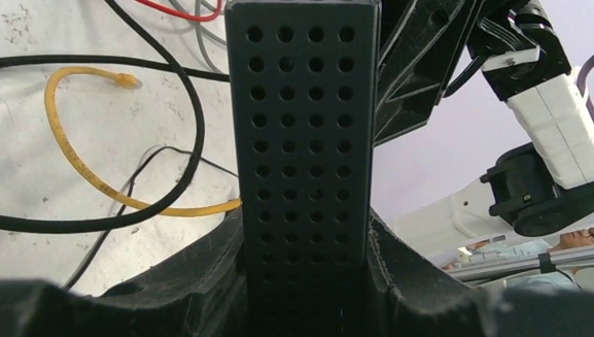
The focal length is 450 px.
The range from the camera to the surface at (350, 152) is 8.1 cm.
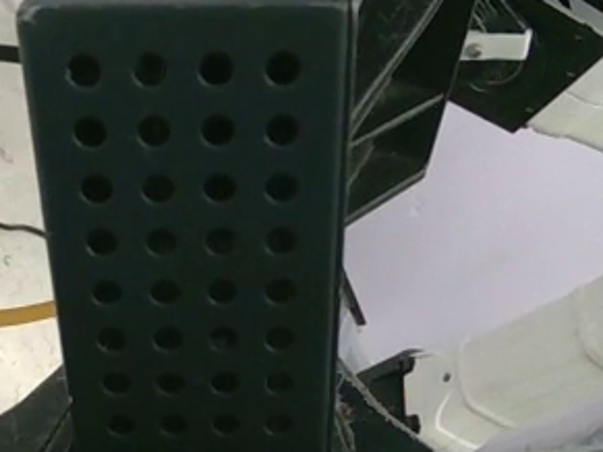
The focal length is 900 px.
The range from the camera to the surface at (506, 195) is 88.4 cm.
